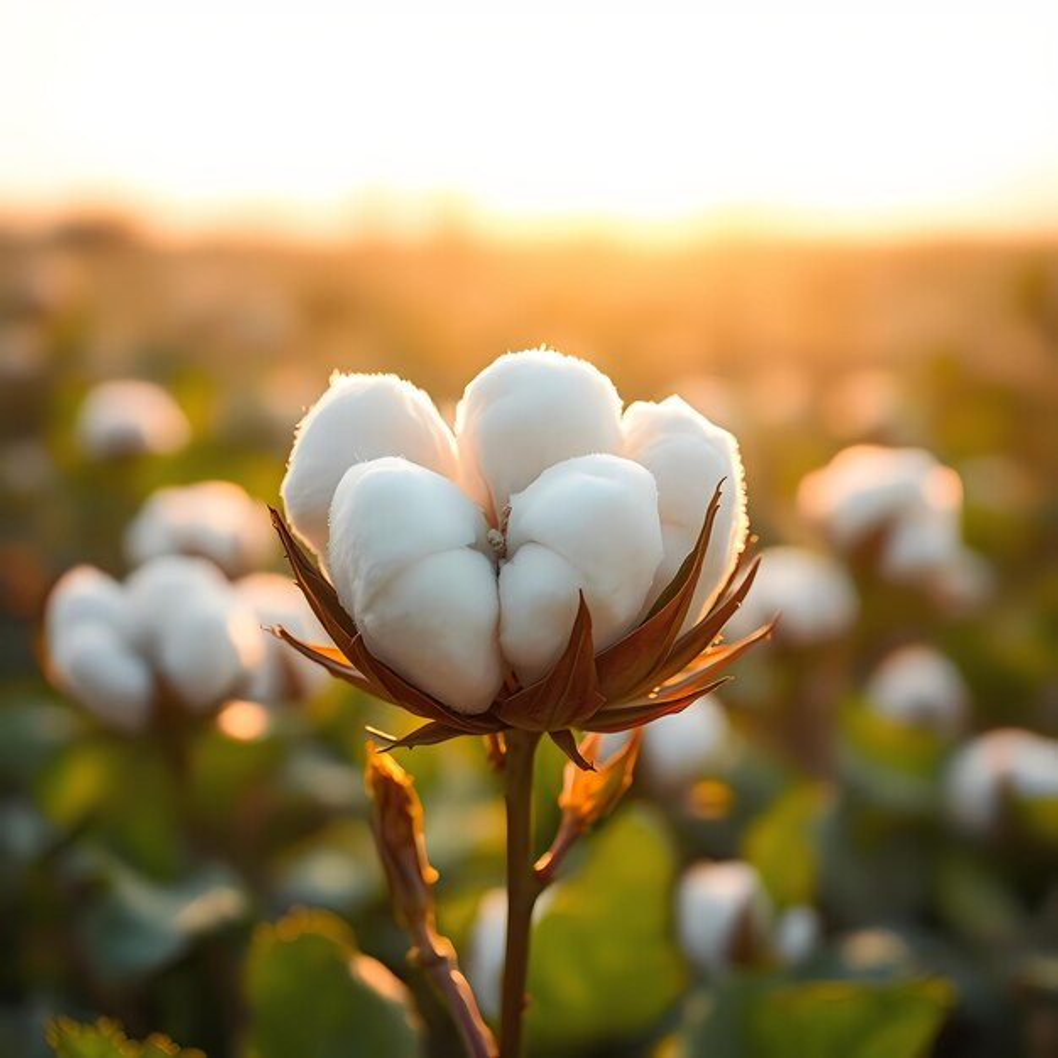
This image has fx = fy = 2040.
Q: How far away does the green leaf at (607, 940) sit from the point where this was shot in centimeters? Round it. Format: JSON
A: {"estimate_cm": 45}
